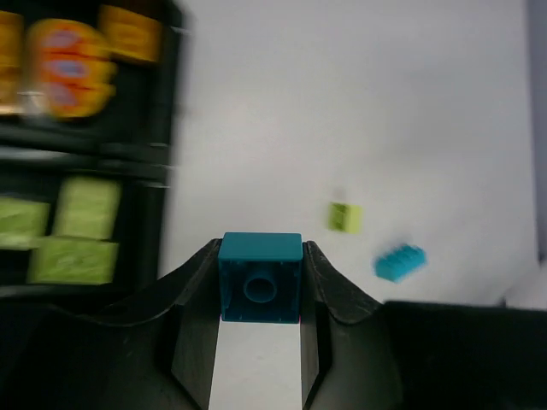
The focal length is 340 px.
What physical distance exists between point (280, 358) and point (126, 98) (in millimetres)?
305

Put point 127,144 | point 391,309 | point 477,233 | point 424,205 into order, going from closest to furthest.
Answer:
point 391,309
point 127,144
point 424,205
point 477,233

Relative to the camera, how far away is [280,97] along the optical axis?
34.1 cm

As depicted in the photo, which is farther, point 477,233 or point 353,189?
point 477,233

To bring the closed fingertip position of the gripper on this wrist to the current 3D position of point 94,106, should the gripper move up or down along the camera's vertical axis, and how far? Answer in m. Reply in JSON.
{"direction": "up", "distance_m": 0.093}

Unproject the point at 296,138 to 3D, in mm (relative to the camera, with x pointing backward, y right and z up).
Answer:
(-356, 28, 76)

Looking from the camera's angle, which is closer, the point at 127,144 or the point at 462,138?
the point at 127,144

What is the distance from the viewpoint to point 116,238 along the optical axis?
0.838 feet

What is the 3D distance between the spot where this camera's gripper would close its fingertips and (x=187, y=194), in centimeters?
17.0

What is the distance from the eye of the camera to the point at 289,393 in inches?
15.21

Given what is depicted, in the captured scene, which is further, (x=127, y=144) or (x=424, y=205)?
(x=424, y=205)

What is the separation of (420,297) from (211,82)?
41.8 cm

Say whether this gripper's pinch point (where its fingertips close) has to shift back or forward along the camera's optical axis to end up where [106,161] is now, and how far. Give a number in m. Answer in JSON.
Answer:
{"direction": "forward", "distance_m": 0.056}

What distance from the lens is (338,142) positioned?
0.385 meters

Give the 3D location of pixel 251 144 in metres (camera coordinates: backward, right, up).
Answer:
(-0.330, -0.018, 0.064)

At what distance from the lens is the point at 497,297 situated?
24.46 inches

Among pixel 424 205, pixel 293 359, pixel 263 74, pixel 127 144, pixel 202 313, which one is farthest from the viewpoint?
pixel 424 205

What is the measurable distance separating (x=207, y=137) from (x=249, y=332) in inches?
8.02

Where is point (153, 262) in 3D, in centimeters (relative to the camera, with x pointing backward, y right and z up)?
(-26.0, -9.1, -4.1)

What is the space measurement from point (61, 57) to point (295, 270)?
224 millimetres

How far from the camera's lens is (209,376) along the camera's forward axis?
117 mm

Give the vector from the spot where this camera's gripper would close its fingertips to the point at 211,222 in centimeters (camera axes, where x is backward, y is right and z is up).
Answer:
(-16.7, -5.0, 0.5)

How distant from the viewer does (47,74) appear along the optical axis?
0.225 meters

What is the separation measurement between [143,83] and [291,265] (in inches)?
8.31

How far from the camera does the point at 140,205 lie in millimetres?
253

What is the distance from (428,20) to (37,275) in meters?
0.528

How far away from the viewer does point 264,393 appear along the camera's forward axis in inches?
14.49
